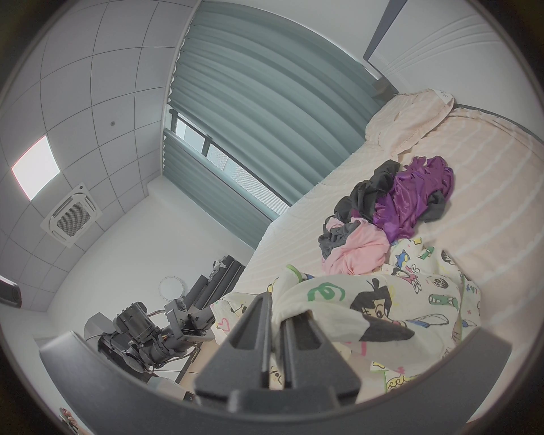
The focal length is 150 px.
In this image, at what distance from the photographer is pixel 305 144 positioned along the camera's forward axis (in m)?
1.459

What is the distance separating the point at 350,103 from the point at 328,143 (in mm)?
464

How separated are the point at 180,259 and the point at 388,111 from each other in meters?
3.603

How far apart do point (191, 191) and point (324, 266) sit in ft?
10.293

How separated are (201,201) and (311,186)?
7.551ft

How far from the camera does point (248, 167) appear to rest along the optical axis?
196.3cm

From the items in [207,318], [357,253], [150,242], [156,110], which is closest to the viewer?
[207,318]

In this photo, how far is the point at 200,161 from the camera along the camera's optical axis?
7.168 ft

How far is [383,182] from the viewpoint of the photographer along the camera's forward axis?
394 millimetres

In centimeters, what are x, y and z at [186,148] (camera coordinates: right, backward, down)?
(-144.4, -212.3, -116.7)

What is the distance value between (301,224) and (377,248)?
2.393ft

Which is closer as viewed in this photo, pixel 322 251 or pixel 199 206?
pixel 322 251

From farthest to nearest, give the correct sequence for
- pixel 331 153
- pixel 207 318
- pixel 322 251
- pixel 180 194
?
pixel 180 194 > pixel 331 153 > pixel 322 251 > pixel 207 318

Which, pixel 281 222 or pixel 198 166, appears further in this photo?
pixel 198 166

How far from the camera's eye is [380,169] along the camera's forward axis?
0.475 metres

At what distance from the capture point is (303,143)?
145.8 centimetres

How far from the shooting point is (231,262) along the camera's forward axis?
2.879m

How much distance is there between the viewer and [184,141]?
2140 mm

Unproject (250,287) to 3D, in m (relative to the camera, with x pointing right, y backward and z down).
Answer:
(-0.151, -1.010, 0.509)

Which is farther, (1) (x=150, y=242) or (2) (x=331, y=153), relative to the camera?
(1) (x=150, y=242)

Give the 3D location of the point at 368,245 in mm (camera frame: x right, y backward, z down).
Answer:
(246, -328, 70)

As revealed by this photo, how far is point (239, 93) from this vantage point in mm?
1310

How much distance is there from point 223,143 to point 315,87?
1331mm
